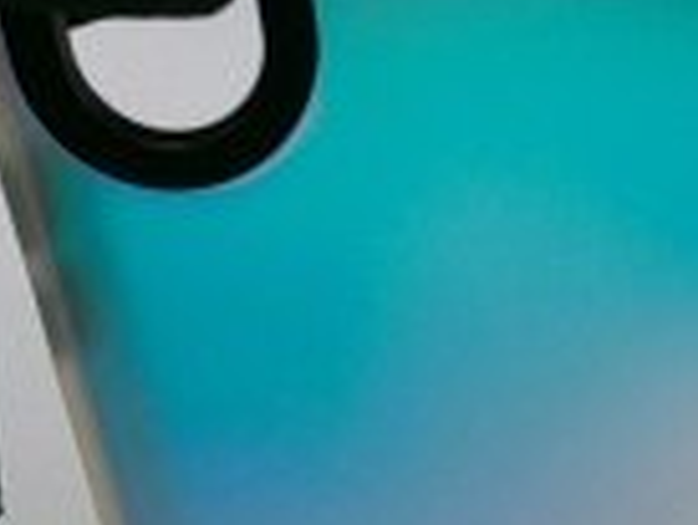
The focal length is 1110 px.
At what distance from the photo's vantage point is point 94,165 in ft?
0.271

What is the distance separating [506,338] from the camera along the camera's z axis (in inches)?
3.55

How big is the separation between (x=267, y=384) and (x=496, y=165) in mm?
27

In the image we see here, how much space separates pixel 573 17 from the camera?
7.6cm

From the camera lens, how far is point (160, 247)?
0.087 metres

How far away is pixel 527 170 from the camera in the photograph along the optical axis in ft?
0.270

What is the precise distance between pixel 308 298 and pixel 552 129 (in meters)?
0.024

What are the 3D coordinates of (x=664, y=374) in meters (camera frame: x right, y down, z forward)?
(0.026, 0.009, 0.091)

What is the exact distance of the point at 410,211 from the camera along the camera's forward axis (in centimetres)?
8.4

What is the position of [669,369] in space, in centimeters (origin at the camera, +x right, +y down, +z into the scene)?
(2.7, 0.9, 9.1)

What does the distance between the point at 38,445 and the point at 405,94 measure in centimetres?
21.8

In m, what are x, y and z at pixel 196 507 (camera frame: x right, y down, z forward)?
(-0.014, 0.022, 0.101)

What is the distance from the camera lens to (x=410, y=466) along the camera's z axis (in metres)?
0.097

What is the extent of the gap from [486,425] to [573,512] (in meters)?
0.013

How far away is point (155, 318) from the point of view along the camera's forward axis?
0.296 ft

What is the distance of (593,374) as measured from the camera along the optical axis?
0.092 m
